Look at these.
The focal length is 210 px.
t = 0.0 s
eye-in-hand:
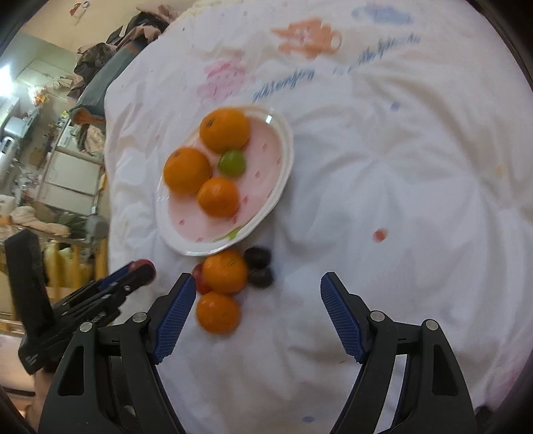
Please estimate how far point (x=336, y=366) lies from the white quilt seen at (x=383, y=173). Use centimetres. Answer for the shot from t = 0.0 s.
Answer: 16.4 cm
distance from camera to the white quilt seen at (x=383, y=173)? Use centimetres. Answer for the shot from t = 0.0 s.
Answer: 15.1 cm
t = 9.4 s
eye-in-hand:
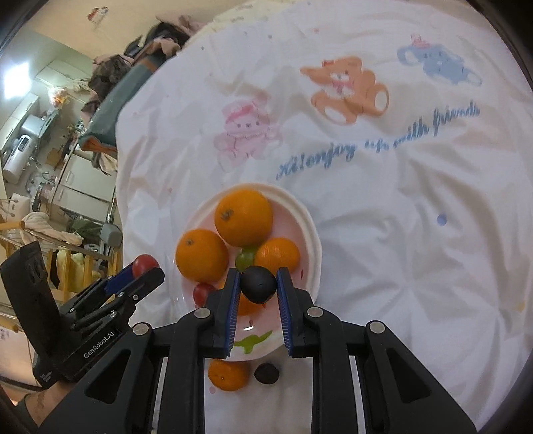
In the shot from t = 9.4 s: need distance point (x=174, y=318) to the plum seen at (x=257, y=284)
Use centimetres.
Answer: 20.3 cm
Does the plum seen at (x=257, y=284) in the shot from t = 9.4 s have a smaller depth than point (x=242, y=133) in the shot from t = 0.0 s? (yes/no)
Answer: yes
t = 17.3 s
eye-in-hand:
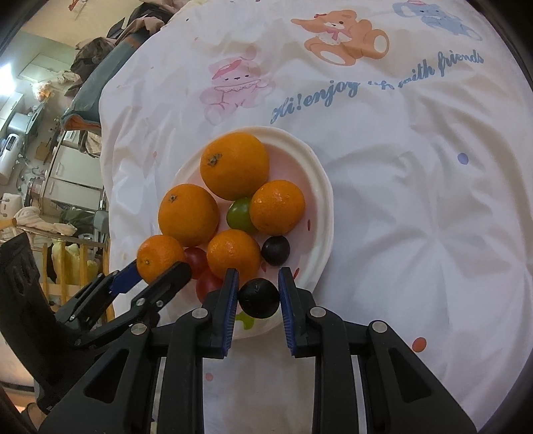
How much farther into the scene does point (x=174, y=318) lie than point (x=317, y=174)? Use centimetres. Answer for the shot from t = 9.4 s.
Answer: 4.6 cm
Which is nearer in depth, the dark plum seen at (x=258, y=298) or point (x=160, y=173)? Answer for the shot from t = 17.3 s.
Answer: the dark plum seen at (x=258, y=298)
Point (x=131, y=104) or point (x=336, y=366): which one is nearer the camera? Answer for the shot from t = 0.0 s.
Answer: point (x=336, y=366)
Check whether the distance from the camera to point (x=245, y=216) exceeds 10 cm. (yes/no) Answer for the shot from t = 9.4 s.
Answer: yes
